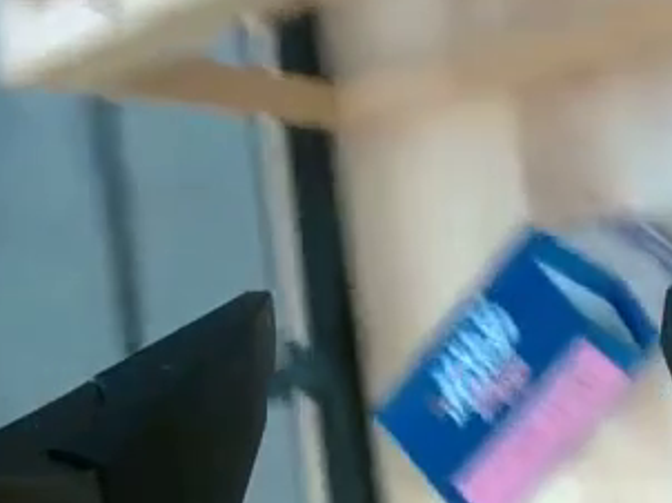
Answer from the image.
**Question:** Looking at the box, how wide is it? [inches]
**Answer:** 1.6 in

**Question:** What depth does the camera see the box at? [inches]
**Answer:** 6.8 in

